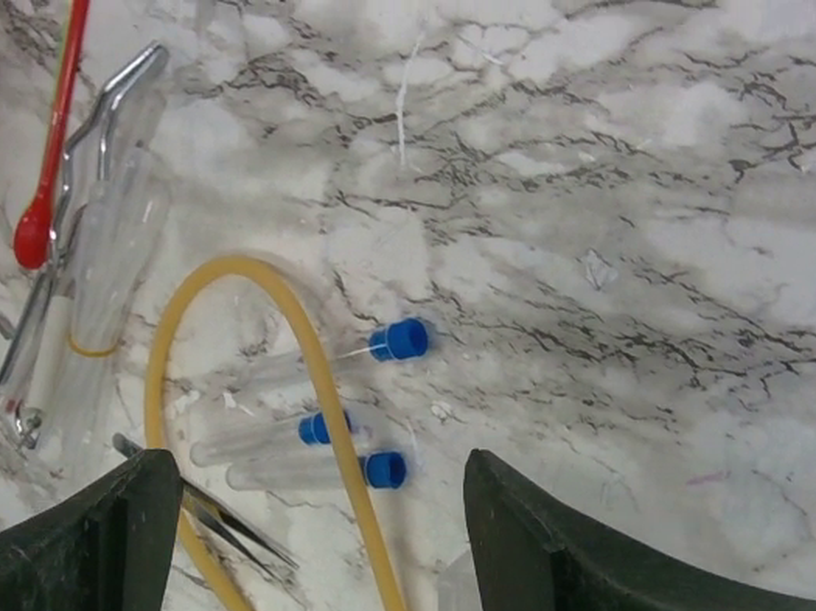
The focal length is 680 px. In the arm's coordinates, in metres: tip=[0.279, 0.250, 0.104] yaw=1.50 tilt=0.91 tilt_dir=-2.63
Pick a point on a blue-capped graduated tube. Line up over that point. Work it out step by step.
Blue-capped graduated tube: at (303, 470)
Going straight down, the gripper lands at: (486, 400)
Offset right in the picture ≈ -0.076 m
Offset up in the picture ≈ -0.035 m
Picture right, in the arm's axes = (cos(yaw), sin(yaw)) = (cos(1.50), sin(1.50)) = (0.071, 0.997)
Picture up, in the arm's axes = (-sin(yaw), cos(yaw)) = (-0.997, 0.071)
Move = offset right × picture right + offset up × picture up = -0.076 × (0.071, 0.997) + (-0.035) × (-0.997, 0.071) = (0.029, -0.078) m
Goal = tip + move = (0.279, 0.250) + (0.029, -0.078) = (0.308, 0.172) m
Distance to move = √(0.029² + (-0.078)²) = 0.083 m
Lined up to begin with (within 0.02 m)? 0.083 ≥ 0.02, so no
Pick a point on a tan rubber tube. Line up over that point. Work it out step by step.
Tan rubber tube: at (249, 268)
Going straight down, the gripper lands at: (486, 400)
Offset right in the picture ≈ -0.092 m
Offset up in the picture ≈ 0.044 m
Picture right, in the arm's axes = (cos(yaw), sin(yaw)) = (cos(1.50), sin(1.50)) = (0.071, 0.997)
Picture up, in the arm's axes = (-sin(yaw), cos(yaw)) = (-0.997, 0.071)
Move = offset right × picture right + offset up × picture up = -0.092 × (0.071, 0.997) + 0.044 × (-0.997, 0.071) = (-0.050, -0.089) m
Goal = tip + move = (0.279, 0.250) + (-0.050, -0.089) = (0.229, 0.161) m
Distance to move = √((-0.050)² + (-0.089)²) = 0.102 m
Lined up to begin with (within 0.02 m)? 0.102 ≥ 0.02, so no
